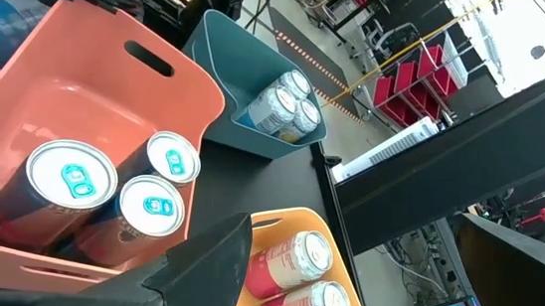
Moving the white can seen at (292, 263) only sideways to close the gap with the silver-topped soda can seen at (63, 184), does it go left or right? left
After img = np.fliplr(img), which side of the white can seen at (292, 263) is the silver-topped soda can seen at (63, 184) on, left or right? right
